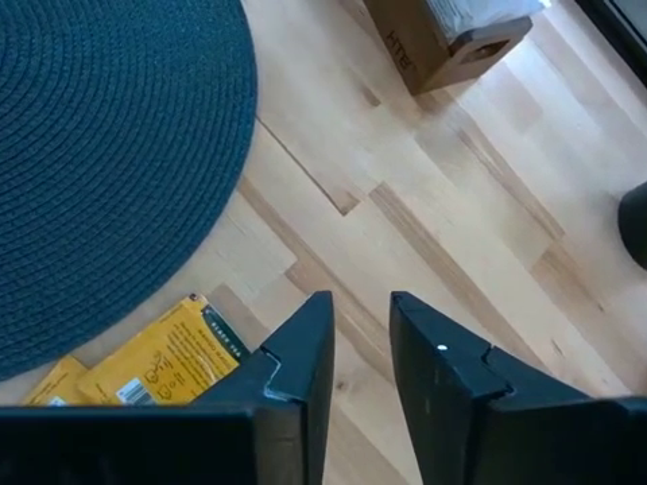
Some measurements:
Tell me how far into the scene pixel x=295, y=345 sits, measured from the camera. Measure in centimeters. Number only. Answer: 7.5
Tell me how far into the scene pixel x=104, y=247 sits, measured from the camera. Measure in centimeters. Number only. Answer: 24.0
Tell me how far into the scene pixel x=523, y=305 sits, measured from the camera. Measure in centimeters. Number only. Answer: 32.5
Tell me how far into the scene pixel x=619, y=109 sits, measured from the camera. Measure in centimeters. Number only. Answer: 41.6
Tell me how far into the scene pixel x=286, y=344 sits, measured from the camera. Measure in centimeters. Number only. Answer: 7.6
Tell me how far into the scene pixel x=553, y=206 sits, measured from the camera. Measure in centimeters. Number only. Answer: 35.9
